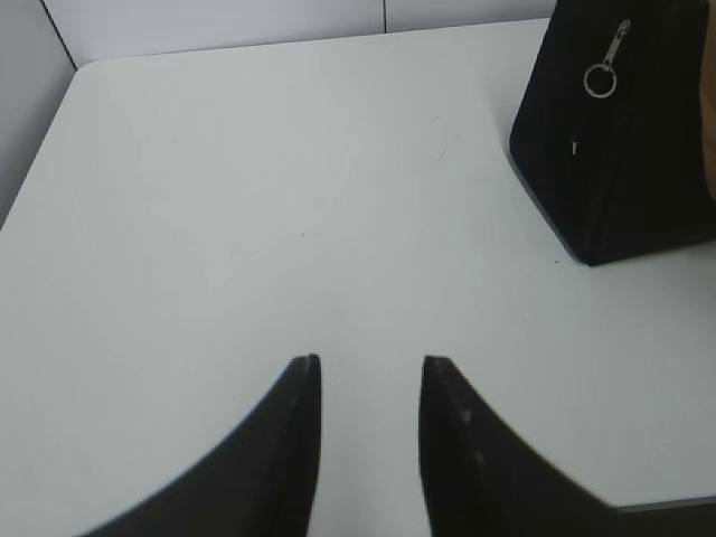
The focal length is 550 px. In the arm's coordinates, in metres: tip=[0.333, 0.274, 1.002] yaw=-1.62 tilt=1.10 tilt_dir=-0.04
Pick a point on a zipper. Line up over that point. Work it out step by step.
Zipper: pixel (605, 64)
Spot straight below the gripper: below the image
Offset right in the image ≈ 0.148 m
Offset up in the image ≈ 0.265 m
Image right, in the arm's axes = (cos(yaw), sin(yaw)) = (cos(-1.62), sin(-1.62)) = (-0.049, -0.999)
Image up, in the arm's axes = (-sin(yaw), cos(yaw)) = (0.999, -0.049)
Move = offset right × image right + offset up × image up = 0.148 × (-0.049, -0.999) + 0.265 × (0.999, -0.049) = (0.257, -0.161) m
New position = tip + move = (0.333, 0.274) + (0.257, -0.161) = (0.590, 0.113) m
Length of the move = √(0.257² + (-0.161)²) = 0.303 m
Lined up before moving (within 0.02 m)? 0.303 ≥ 0.02, so no
